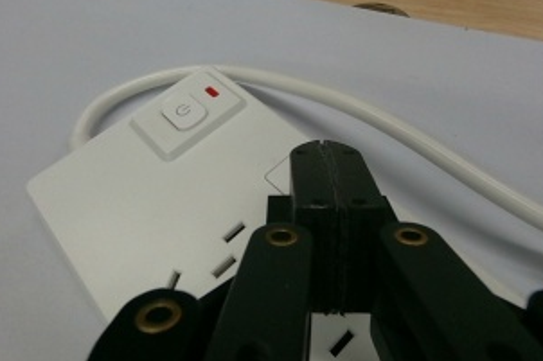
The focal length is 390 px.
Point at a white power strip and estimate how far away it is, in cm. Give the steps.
Pixel: (150, 200)
Edge pixels: (73, 266), (287, 124)
Apparent size = √((287 − 73)² + (266 − 124)²) = 257 px
True size ≈ 8.4 cm
Distance from the camera = focal length × true size / apparent size = 390 × 8.4 / 257 = 12.7 cm
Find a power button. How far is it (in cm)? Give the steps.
Pixel: (184, 112)
Edge pixels: (171, 122), (194, 99)
Apparent size = √((194 − 171)² + (122 − 99)²) = 33 px
True size ≈ 1.3 cm
Distance from the camera = focal length × true size / apparent size = 390 × 1.3 / 33 = 15.4 cm
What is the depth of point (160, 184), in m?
0.134
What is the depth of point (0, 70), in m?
0.218
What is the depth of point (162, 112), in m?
0.150
